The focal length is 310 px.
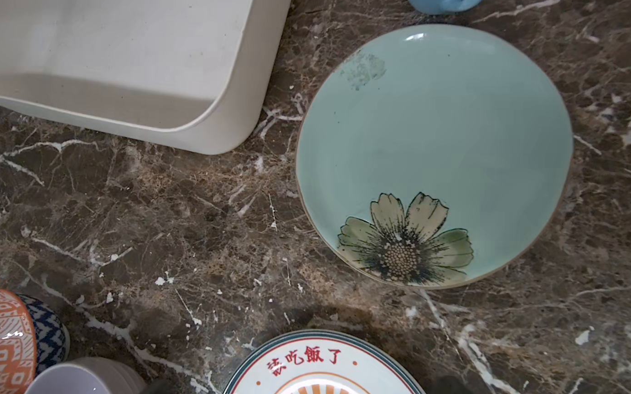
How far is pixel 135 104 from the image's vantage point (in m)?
0.34

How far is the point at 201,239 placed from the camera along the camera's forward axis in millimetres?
294

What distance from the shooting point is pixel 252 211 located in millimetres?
288

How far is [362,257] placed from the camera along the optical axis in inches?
9.37

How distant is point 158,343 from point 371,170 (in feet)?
0.83

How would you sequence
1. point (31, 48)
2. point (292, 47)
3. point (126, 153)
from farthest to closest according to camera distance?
1. point (31, 48)
2. point (126, 153)
3. point (292, 47)

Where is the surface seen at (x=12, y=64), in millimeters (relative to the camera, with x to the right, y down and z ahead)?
(-385, -155, 387)

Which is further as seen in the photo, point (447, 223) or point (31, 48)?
point (31, 48)

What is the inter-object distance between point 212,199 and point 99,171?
0.499ft

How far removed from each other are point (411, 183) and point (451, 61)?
9.9 centimetres

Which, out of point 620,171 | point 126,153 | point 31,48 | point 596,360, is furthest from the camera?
point 31,48

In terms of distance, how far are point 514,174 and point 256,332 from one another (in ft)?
0.78

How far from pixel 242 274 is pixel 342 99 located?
0.17 m

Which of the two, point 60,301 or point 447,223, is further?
point 60,301

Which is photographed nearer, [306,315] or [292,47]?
[306,315]

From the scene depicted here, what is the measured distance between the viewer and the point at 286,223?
278 mm

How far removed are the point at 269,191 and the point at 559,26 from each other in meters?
0.27

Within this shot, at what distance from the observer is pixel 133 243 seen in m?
0.31

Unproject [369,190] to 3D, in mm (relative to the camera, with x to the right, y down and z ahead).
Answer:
(45, -4, 259)

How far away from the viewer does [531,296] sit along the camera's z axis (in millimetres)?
224

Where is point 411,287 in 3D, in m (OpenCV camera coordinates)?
(0.069, 0.062, 0.221)

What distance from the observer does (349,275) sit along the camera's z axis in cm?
25.6

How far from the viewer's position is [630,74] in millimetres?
242
